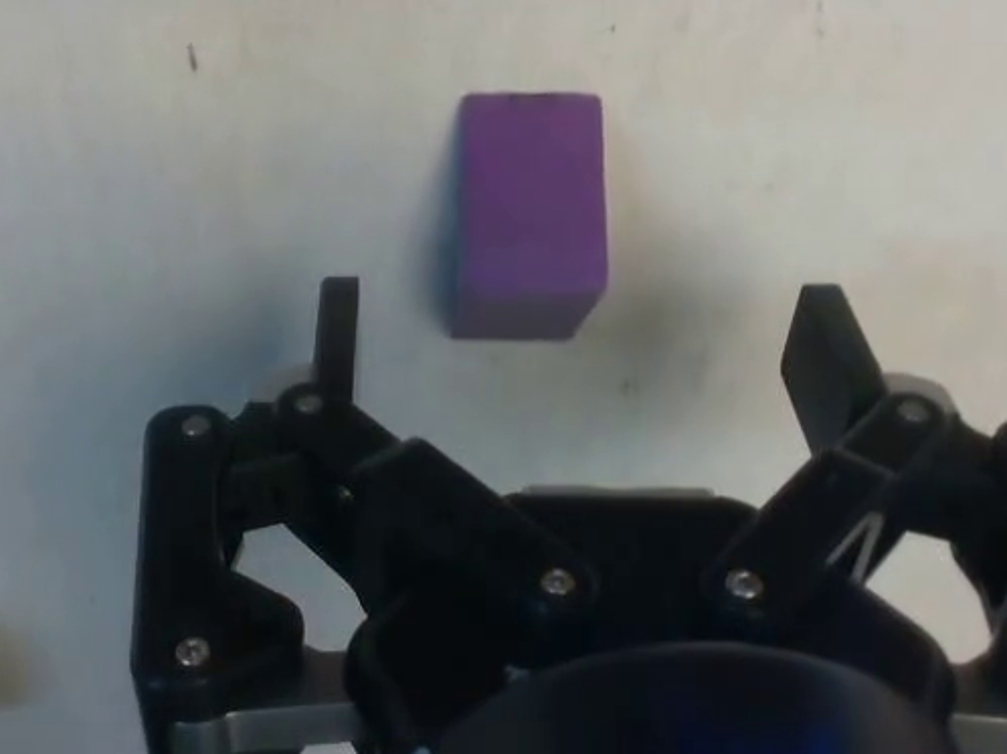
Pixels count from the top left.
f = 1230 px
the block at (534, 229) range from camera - 0.24 m
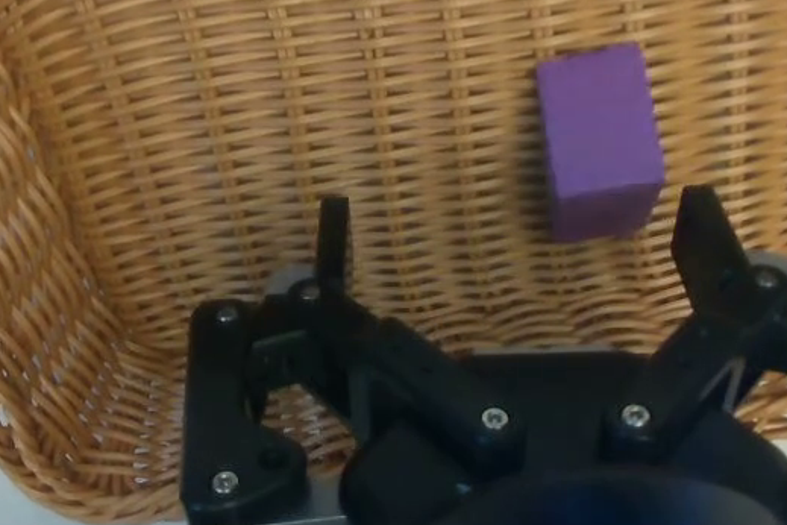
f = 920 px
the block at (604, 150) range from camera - 0.26 m
